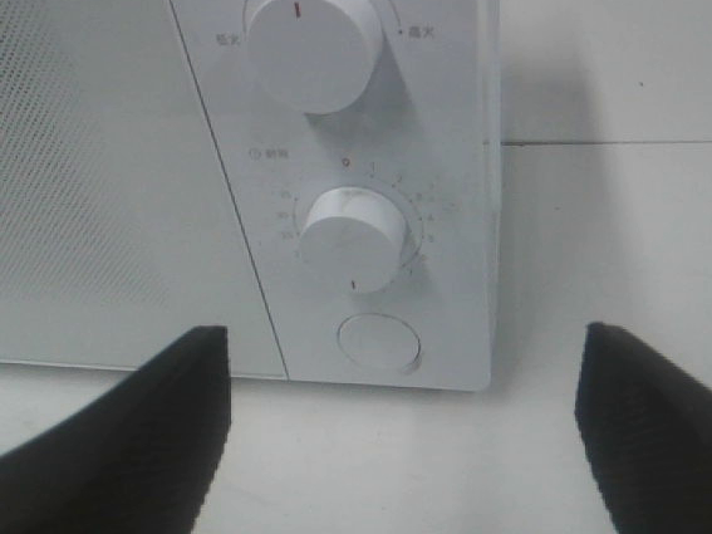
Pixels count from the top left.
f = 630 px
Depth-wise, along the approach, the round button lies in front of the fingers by 134 millimetres.
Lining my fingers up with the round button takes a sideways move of 7 millimetres left.
